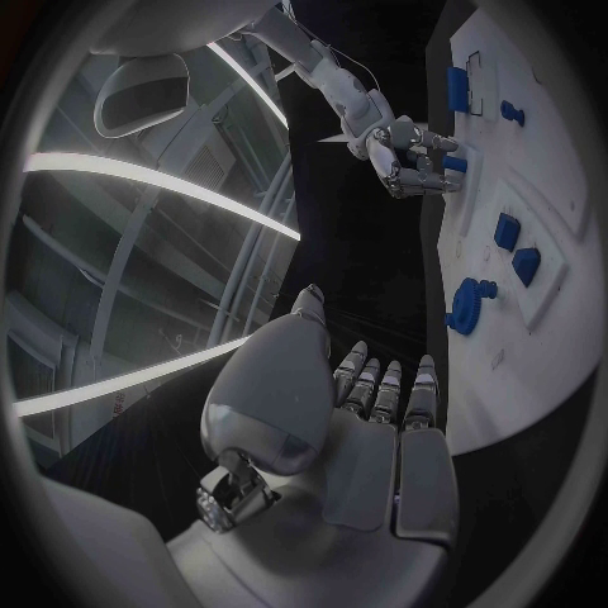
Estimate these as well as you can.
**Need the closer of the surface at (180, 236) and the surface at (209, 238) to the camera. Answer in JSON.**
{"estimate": "surface at (180, 236)"}

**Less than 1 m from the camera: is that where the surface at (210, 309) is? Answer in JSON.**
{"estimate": false}

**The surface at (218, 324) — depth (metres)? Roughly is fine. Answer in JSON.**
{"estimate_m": 1.9}

